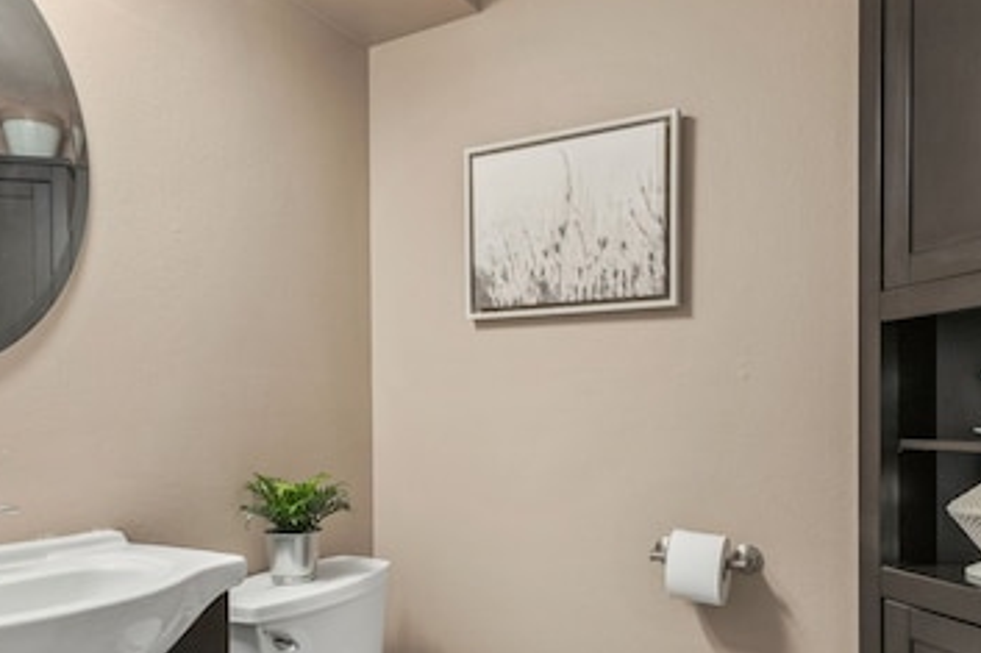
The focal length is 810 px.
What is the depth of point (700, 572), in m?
1.617
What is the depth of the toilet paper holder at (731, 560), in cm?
163.2
